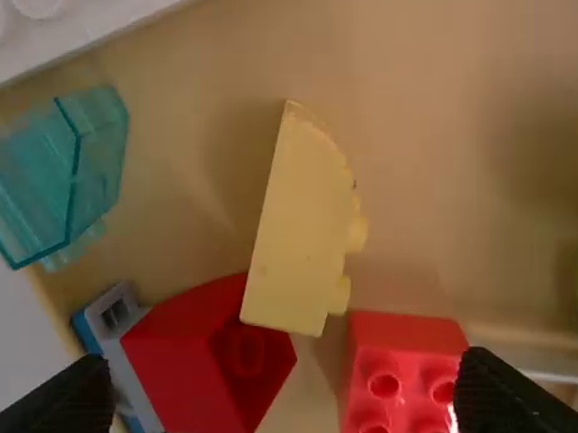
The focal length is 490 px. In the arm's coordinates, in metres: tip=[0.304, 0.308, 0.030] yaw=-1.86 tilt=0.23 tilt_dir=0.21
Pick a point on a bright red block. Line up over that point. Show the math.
Bright red block: at (212, 371)
Going straight down, the gripper lands at: (295, 325)
Error right in the picture ≈ -0.021 m
Error up in the picture ≈ -0.017 m
Picture right, in the arm's axes = (cos(yaw), sin(yaw)) = (cos(-1.86), sin(-1.86)) = (-0.285, -0.958)
Picture up, in the arm's axes = (-sin(yaw), cos(yaw)) = (0.958, -0.285)
Move = error right · picture right + error up · picture up = -0.021 · (-0.285, -0.958) + (-0.017) · (0.958, -0.285) = (-0.010, 0.025) m
Goal = tip + move = (0.304, 0.308) + (-0.010, 0.025) = (0.294, 0.333) m
Length of the move = √((-0.010)² + 0.025²) = 0.027 m
Lined up already (within 0.02 m)? 0.027 ≥ 0.02, so no
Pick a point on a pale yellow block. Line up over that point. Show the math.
Pale yellow block: at (312, 220)
Going straight down, the gripper lands at: (295, 325)
Error right in the picture ≈ 0.004 m
Error up in the picture ≈ 0.025 m
Picture right, in the arm's axes = (cos(yaw), sin(yaw)) = (cos(-1.86), sin(-1.86)) = (-0.285, -0.958)
Picture up, in the arm's axes = (-sin(yaw), cos(yaw)) = (0.958, -0.285)
Move = error right · picture right + error up · picture up = 0.004 · (-0.285, -0.958) + 0.025 · (0.958, -0.285) = (0.023, -0.011) m
Goal = tip + move = (0.304, 0.308) + (0.023, -0.011) = (0.327, 0.297) m
Length of the move = √(0.023² + (-0.011)²) = 0.025 m
Lined up already (within 0.02 m)? 0.025 ≥ 0.02, so no
